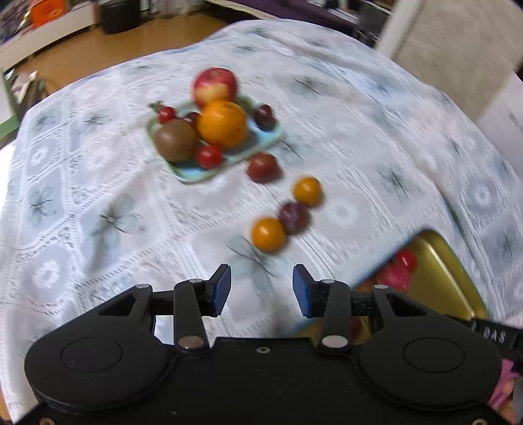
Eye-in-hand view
If you flipped this picture across its vertical axis, on which side of the purple plum at (x=293, y=217) would the kiwi be: left or right?
Right.
Suppose a bug flipped the camera feed horizontally. Would the apple then show up to the left or right of the orange-yellow tomato at (x=307, y=191)?
Right.
If this photo were flipped horizontally, left to right, would the kiwi be on the left or right side of the dark red plum at (x=262, y=167)?
Right.
Which way should a wrist camera swing, right or left, to re-center its view from the orange-yellow tomato at (x=307, y=191) to the apple?
Left.
